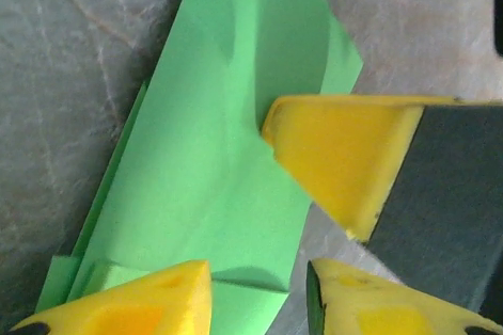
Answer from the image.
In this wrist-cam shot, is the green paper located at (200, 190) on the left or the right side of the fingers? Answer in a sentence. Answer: The green paper located at (200, 190) lies to the gripper's left.
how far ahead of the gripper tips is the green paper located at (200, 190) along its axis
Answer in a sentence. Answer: Ignoring sideways offset, the green paper located at (200, 190) is ahead of the fingertips along the approach axis by 25 mm.
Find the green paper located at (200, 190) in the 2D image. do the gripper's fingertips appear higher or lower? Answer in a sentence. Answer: The gripper's fingertips are lower in the 2D image.
